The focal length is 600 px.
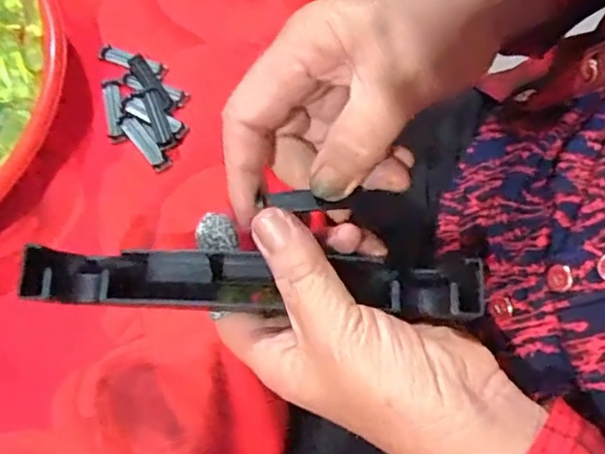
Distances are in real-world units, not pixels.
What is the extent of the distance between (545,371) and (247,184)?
6.63 inches

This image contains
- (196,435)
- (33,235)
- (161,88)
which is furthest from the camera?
(161,88)

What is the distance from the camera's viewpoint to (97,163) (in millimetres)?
357

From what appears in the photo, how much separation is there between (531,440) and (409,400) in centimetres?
5.2

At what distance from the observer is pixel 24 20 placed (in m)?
0.362

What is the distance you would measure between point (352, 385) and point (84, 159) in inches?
8.72

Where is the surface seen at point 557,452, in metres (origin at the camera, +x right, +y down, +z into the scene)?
(0.096, 0.086, 0.223)

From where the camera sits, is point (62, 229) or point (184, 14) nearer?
point (62, 229)

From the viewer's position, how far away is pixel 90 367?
31.7cm

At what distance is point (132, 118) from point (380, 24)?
0.635 feet

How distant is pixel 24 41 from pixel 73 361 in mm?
190

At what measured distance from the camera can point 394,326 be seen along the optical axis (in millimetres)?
233

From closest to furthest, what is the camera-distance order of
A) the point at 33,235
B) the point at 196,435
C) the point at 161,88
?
the point at 196,435 → the point at 33,235 → the point at 161,88

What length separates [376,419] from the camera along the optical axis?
0.736 feet

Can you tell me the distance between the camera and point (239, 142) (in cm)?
24.4

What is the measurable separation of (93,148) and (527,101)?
0.258m

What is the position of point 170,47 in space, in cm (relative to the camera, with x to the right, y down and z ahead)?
(-8.5, -11.5, 38.7)

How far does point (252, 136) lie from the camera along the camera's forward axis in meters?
0.244

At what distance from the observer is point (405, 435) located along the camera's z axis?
224 millimetres

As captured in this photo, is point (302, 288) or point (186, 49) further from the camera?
point (186, 49)

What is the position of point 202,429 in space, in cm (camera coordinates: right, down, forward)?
(-5.1, 10.3, 30.6)

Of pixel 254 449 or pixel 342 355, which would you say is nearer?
pixel 342 355

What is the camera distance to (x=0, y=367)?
0.319 meters
